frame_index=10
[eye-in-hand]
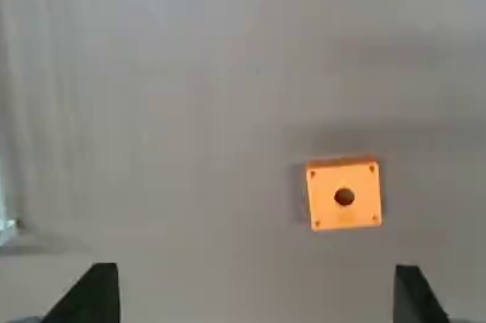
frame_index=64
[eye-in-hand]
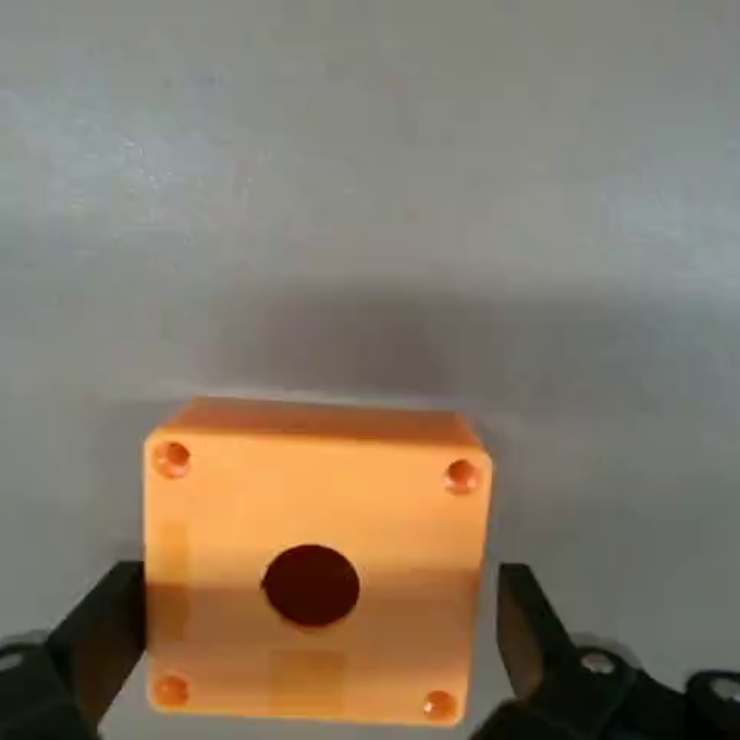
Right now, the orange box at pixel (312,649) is 21 mm from the gripper tips.
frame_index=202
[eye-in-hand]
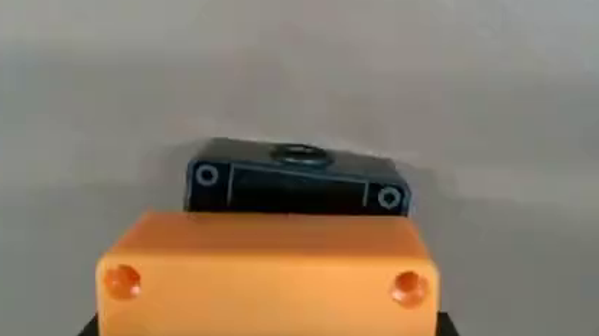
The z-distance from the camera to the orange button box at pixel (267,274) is 123 mm.
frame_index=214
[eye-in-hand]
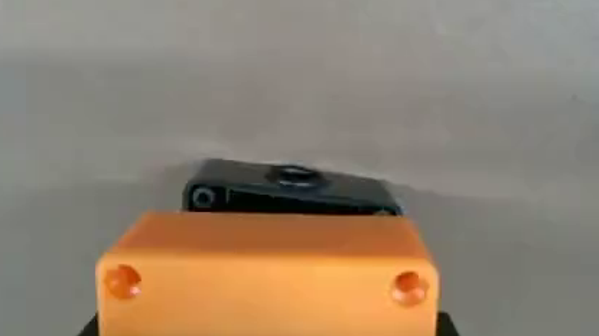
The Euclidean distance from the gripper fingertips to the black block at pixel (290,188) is 46 mm.
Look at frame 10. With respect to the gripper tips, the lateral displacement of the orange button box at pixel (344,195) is 68 mm to the right.
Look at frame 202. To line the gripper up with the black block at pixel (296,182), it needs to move 5 mm to the right.
